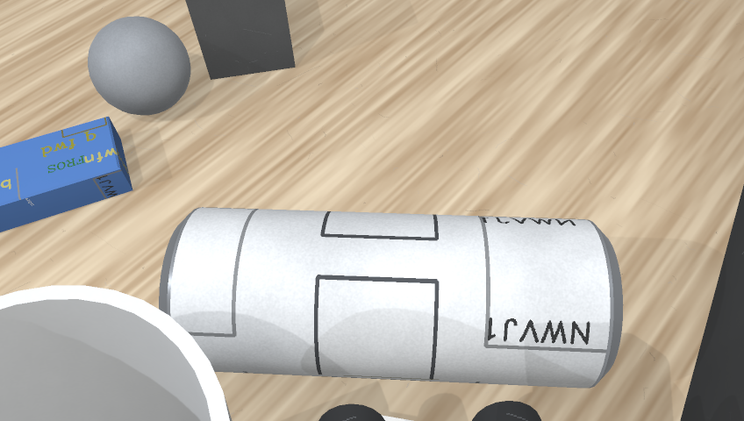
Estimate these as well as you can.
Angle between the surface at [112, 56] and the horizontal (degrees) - 37 deg
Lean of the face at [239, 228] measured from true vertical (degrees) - 73 deg
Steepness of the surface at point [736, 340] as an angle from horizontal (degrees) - 90 deg
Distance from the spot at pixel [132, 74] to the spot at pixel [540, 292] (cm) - 18.5 cm
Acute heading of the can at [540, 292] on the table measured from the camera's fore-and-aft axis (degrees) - 85 deg
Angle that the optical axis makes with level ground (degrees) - 55 deg
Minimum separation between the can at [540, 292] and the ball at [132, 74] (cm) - 7.8 cm
